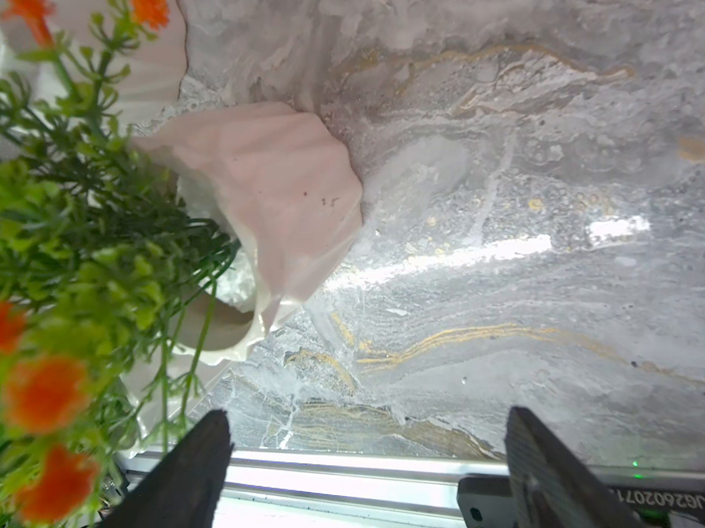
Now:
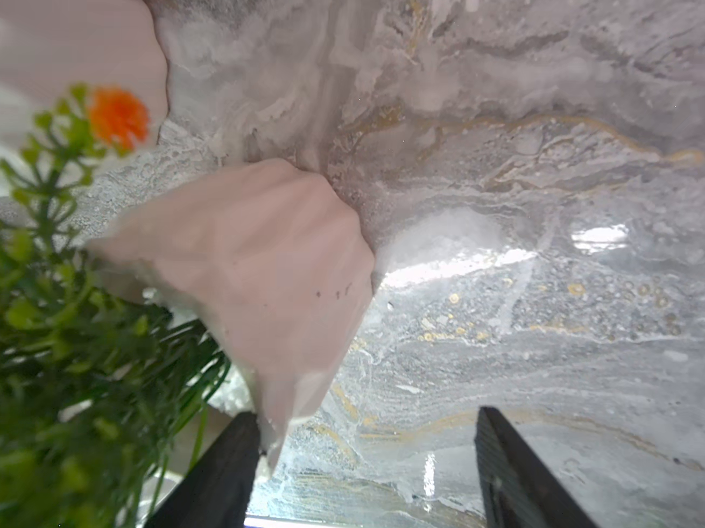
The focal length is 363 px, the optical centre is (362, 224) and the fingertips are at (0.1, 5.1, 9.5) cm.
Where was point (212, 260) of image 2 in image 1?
[217, 155]
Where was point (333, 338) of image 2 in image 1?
[321, 235]
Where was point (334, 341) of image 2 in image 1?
[322, 238]
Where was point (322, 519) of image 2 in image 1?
[327, 447]
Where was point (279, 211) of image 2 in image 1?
[274, 131]
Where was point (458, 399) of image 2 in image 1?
[440, 318]
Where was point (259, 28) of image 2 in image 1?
out of view
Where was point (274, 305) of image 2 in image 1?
[266, 193]
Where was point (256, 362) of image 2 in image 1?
[251, 234]
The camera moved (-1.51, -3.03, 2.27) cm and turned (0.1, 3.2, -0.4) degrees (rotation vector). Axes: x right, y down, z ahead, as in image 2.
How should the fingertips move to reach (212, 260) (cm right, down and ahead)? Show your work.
Match in image 1: (217, 155)
Lens distortion: small
With the camera's turn undone = (217, 155) rotated by (-0.1, -3.2, 0.4) degrees = (193, 153)
Parallax in y = 153 − 260 = -107 px
Pixels from centre = 153 − 224 = -71 px
Depth = (focal length × move down − pixels from centre × move ahead) ÷ parallax = (363 × (-3.03) − (-71) × 2.27) ÷ (-107) = (-1099.89 − (-161.17)) ÷ (-107) = -938.72 ÷ (-107) = 8.8 cm
Right of the camera = (x − centre x) × depth ÷ focal length = (212 − 362) × 8.8 ÷ 363 = -3.6 cm
Down from the camera = (y − centre y) × depth ÷ focal length = (260 − 224) × 8.8 ÷ 363 = 0.9 cm
Offset = (right, down, depth) − fingertips = (-3.6, 0.9, 8.8) − (0.1, 5.1, 9.5) = (-3.7, -4.2, -0.7) cm
Between the fingers? no
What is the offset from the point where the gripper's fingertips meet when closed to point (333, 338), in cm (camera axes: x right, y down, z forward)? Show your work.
Match in image 1: (321, 235)
Lens distortion: small
With the camera's turn undone = (321, 235) rotated by (-0.1, -3.2, 0.4) degrees = (300, 235)
Parallax in y = 235 − 338 = -103 px
Pixels from centre = 235 − 224 = 11 px
Depth = (focal length × move down − pixels from centre × move ahead) ÷ parallax = (363 × (-3.03) − 11 × 2.27) ÷ (-103) = (-1099.89 − 24.97) ÷ (-103) = -1124.86 ÷ (-103) = 10.9 cm
Right of the camera ≈ -0.9 cm
Down from the camera ≈ 3.2 cm
Offset = (right, down, depth) − fingertips = (-0.9, 3.2, 10.9) − (0.1, 5.1, 9.5) = (-1.0, -1.9, 1.4) cm
Between the fingers? no
